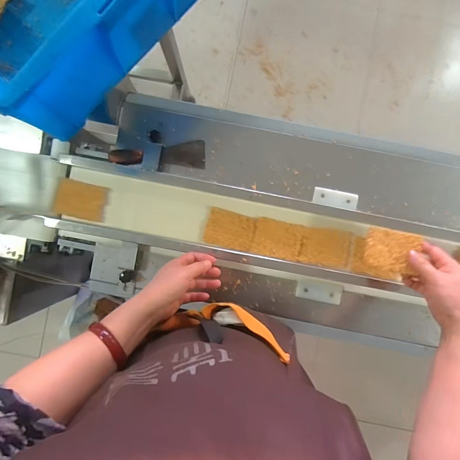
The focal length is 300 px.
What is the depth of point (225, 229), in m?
0.565
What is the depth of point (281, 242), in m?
0.566
